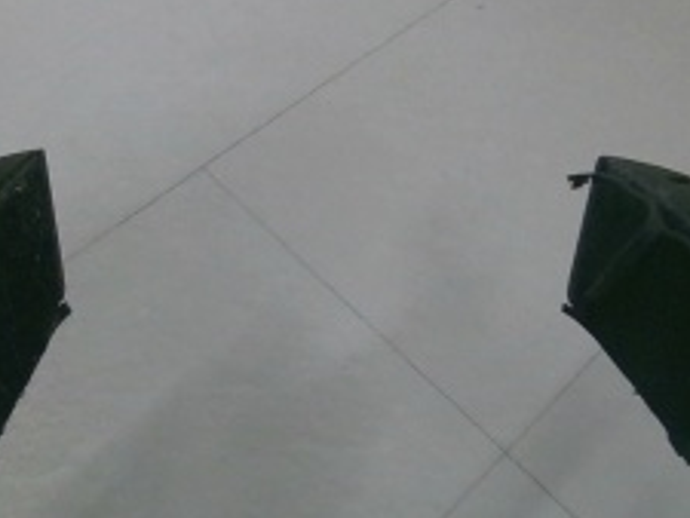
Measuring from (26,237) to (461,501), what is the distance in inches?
3.42

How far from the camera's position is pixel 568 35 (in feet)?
0.621

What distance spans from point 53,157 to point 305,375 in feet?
0.275

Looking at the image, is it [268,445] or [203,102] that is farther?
[203,102]

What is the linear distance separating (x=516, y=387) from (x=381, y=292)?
0.033 m

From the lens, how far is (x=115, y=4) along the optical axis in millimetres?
188

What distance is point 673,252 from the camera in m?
0.083

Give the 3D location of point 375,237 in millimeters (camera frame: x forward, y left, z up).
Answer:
(151, -6, 5)

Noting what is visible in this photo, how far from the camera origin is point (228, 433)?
0.125 m

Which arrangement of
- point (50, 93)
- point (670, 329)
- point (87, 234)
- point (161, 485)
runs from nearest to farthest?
point (670, 329), point (161, 485), point (87, 234), point (50, 93)

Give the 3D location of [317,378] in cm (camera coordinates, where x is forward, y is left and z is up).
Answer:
(13.2, 0.6, -2.4)

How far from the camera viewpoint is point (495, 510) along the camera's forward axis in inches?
4.79

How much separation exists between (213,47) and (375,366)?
10.2 cm

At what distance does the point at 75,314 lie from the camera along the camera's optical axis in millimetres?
136

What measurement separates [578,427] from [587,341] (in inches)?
0.73

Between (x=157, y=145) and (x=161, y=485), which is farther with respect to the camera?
(x=157, y=145)

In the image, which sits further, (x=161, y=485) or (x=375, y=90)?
(x=375, y=90)

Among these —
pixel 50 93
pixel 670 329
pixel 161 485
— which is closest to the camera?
pixel 670 329

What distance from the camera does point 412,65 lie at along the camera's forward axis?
0.180m

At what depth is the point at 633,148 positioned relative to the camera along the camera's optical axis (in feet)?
0.553

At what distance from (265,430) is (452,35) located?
12.1cm

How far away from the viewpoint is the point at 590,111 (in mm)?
174

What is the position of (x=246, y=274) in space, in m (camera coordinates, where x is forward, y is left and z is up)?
(0.143, 0.022, -0.003)
